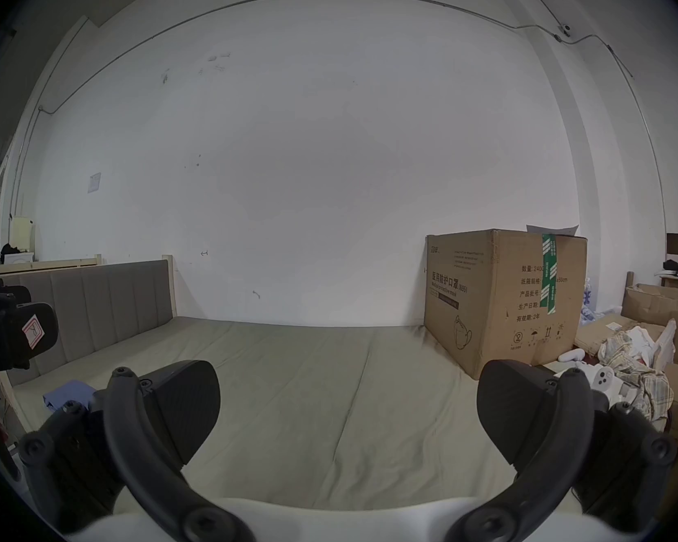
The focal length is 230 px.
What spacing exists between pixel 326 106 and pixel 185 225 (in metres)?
1.099

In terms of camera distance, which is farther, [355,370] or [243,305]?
[243,305]

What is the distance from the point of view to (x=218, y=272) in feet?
4.015

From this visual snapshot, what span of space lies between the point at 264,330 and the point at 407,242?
878 millimetres

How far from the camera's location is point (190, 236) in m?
1.203

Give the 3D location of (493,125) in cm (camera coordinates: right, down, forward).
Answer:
(102.8, -95.3, 110.4)

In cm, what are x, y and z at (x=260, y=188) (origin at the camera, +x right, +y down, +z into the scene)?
(-43.8, -44.6, 117.4)

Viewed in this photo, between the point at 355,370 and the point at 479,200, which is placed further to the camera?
the point at 479,200

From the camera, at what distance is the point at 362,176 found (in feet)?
3.814

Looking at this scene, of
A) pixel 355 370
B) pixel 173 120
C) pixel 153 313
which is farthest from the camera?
pixel 173 120

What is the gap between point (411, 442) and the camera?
41.3 cm

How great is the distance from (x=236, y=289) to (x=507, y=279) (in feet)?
4.173

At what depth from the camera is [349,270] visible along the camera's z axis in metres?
1.217

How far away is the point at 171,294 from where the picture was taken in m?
1.200

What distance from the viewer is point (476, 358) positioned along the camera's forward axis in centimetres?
64.7

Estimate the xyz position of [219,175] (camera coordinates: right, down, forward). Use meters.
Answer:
(-0.707, -0.544, 1.164)

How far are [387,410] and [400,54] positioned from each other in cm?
191.8

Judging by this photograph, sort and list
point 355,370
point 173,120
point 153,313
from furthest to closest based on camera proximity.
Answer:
point 173,120, point 153,313, point 355,370

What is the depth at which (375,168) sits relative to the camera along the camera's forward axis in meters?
1.156

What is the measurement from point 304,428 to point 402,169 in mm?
1234

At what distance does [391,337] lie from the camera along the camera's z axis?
1062 millimetres

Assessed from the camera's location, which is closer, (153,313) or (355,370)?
(355,370)

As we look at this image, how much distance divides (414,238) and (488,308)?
655 millimetres
